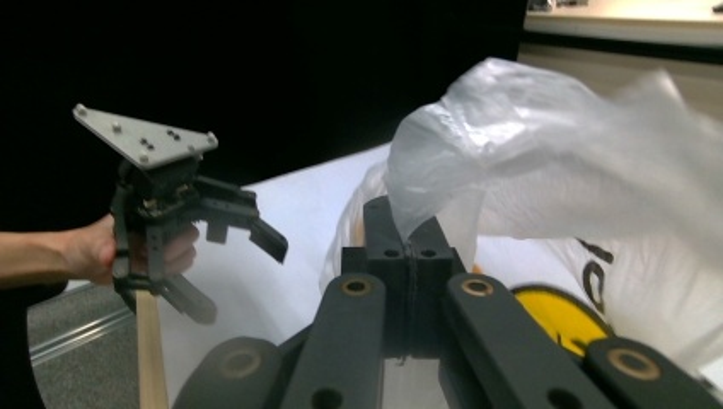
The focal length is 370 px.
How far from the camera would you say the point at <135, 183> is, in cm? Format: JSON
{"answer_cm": 27.5}
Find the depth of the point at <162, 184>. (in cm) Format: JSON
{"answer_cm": 27.6}
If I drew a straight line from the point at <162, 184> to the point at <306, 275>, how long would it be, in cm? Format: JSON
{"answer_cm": 19.8}
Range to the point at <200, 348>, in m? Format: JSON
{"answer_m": 0.351}
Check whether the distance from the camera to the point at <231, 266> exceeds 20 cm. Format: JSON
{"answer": true}
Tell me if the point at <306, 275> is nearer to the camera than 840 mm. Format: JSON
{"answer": true}
